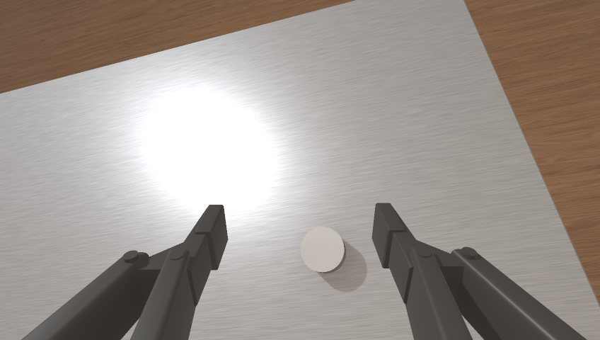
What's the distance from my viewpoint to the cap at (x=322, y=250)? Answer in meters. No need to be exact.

It's roughly 0.24 m from the lens.

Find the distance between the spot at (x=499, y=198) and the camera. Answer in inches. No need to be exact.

Depth: 10 in.

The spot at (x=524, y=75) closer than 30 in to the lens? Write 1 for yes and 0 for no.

0

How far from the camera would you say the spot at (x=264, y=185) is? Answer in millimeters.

About 297 mm from the camera.

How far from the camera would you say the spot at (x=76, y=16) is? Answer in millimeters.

Around 2037 mm.

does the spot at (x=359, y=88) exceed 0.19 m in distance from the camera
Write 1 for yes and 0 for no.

1

